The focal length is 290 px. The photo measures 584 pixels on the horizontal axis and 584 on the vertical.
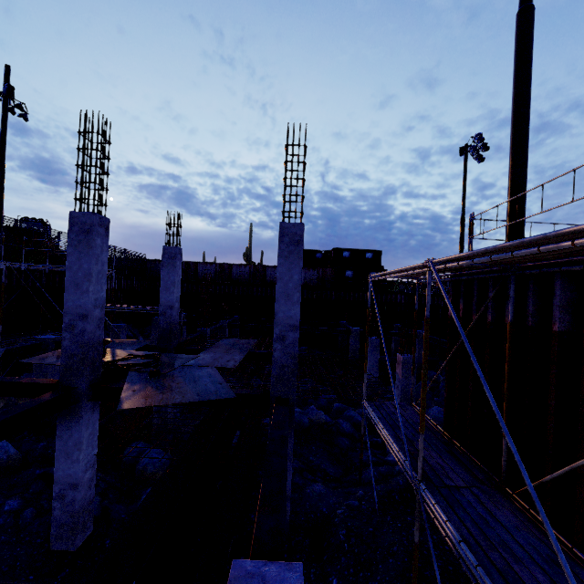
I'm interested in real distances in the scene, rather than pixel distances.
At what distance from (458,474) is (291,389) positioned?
143 inches

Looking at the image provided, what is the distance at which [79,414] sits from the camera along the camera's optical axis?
22.7 ft

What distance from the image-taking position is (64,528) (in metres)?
6.89

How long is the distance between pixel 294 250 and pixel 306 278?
27.2m

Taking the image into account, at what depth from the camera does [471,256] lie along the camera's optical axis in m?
4.51

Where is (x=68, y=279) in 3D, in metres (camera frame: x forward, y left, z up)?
(6.93, 5.30, 0.29)

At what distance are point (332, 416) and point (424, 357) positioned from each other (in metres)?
11.8

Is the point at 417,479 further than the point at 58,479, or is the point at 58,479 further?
the point at 58,479

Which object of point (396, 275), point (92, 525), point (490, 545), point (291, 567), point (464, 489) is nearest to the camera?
point (291, 567)

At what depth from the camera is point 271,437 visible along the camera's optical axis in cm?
496

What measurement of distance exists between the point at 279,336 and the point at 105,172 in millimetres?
6001

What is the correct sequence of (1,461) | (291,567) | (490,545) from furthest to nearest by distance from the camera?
1. (1,461)
2. (490,545)
3. (291,567)

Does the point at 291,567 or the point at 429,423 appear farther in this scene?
the point at 429,423

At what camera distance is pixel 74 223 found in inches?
273

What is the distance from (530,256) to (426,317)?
1.73 m

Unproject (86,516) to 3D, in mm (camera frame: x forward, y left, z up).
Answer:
(7215, 5084, -5558)

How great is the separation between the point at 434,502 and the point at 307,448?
25.1 ft

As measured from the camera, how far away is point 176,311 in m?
12.2

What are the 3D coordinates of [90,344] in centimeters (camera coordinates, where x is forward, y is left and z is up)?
(705, 486, -127)

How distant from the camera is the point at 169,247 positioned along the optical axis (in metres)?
11.9

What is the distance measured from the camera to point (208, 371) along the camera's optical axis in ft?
28.4

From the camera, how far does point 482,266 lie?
17.1 ft

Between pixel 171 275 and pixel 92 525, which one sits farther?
pixel 171 275
